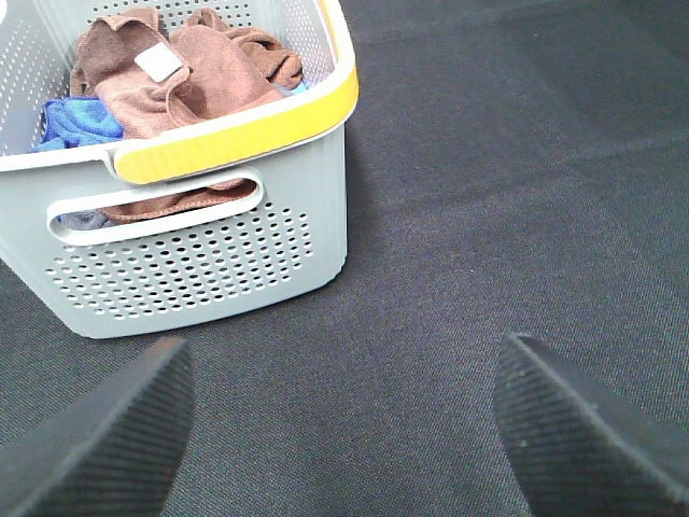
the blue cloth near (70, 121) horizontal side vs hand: left
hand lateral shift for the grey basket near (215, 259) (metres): 0.083 to the left
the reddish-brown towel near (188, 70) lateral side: left
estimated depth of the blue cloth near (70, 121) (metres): 0.472
